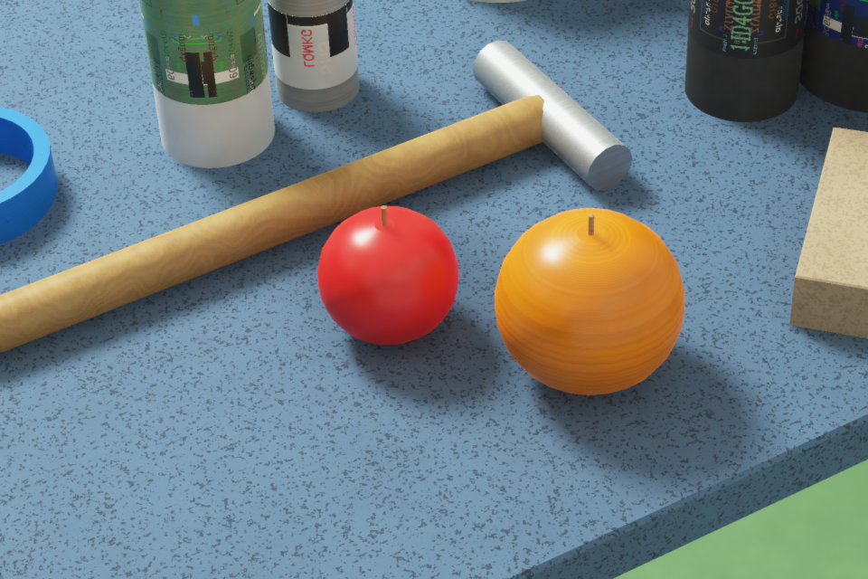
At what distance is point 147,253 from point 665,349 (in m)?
0.251

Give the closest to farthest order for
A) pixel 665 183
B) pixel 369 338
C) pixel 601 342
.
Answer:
pixel 601 342
pixel 369 338
pixel 665 183

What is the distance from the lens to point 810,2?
1040 mm

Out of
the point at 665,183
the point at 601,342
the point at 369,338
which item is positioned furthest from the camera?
the point at 665,183

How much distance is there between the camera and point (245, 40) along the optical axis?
99.8 centimetres

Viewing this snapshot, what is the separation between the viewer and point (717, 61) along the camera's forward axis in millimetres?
1032

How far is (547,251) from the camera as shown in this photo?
0.862 metres

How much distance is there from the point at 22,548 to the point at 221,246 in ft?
0.617

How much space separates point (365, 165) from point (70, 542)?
0.253 meters

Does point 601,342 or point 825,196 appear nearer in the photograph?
point 601,342

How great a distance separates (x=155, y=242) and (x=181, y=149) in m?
0.097

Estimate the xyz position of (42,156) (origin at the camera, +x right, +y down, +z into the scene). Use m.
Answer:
(-0.197, -0.067, 1.010)

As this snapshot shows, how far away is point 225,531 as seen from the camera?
2.776 ft

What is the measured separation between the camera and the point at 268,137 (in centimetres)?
104.8

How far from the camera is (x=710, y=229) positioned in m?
0.986

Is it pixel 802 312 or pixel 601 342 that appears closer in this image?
pixel 601 342

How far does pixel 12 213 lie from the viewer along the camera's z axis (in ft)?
3.250

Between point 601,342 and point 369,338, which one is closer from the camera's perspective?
point 601,342

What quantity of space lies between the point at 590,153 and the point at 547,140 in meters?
0.035

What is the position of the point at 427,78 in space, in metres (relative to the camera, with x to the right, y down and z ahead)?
(-0.004, -0.115, 1.091)

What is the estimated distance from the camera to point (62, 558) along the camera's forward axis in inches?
32.99

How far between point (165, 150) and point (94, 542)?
272mm

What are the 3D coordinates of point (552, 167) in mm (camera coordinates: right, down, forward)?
(61, -62, 1027)
